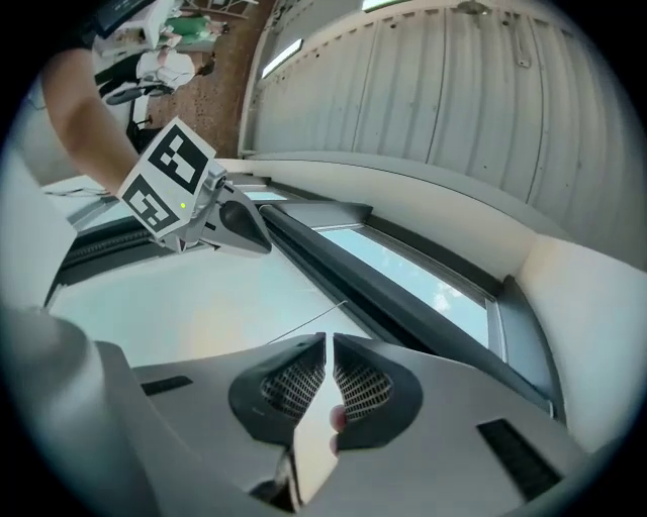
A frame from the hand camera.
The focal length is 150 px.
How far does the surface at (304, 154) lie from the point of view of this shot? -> About 146.0 cm
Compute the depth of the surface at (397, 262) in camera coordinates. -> About 62.7 cm
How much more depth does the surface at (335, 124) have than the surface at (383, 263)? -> About 71.2 cm
